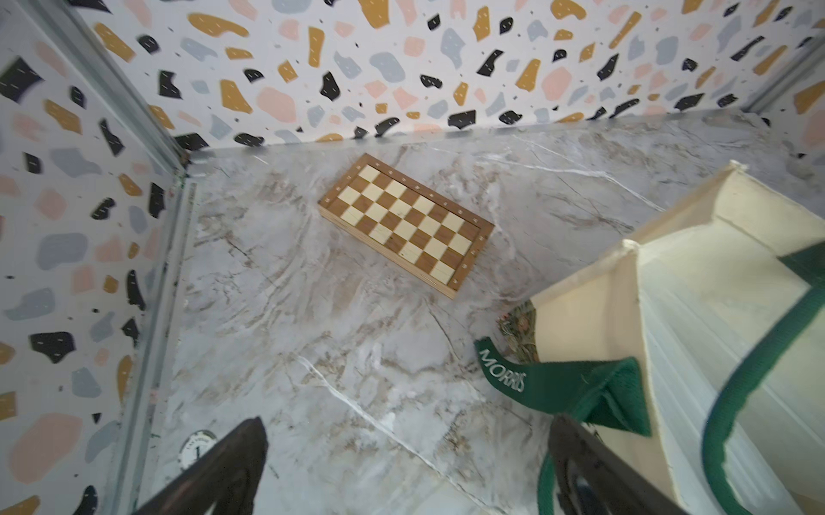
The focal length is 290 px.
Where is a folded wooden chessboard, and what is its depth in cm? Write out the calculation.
Location: (406, 222)
Edges: (339, 178), (473, 263)
Size in the image = sqrt((473 - 339)^2 + (263 - 178)^2) = 159 px
Physical size ≈ 23.3 cm
Depth = focal length * physical size / size in the image = 290 * 23.3 / 159 = 42.5 cm
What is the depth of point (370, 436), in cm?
32.8
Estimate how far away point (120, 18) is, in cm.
34.3
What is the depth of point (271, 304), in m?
0.39
